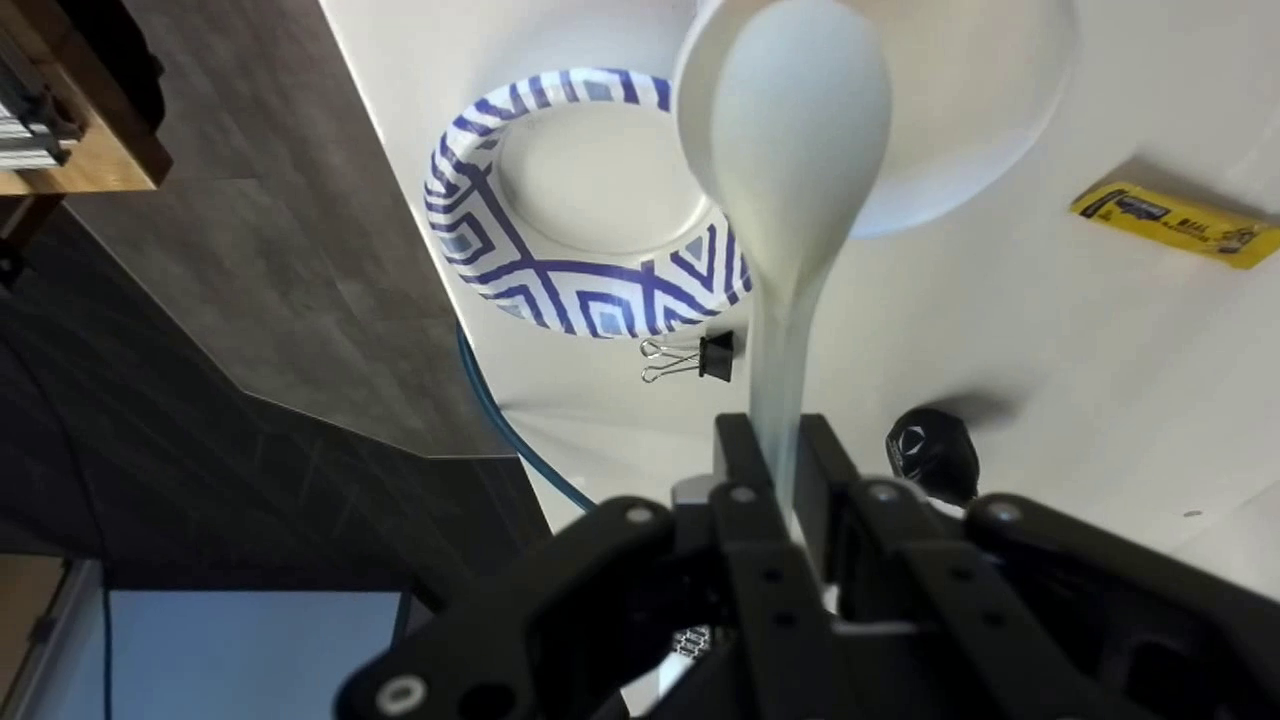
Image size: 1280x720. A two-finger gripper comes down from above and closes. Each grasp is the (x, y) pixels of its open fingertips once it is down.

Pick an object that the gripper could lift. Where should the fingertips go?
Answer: [[682, 351], [748, 349]]

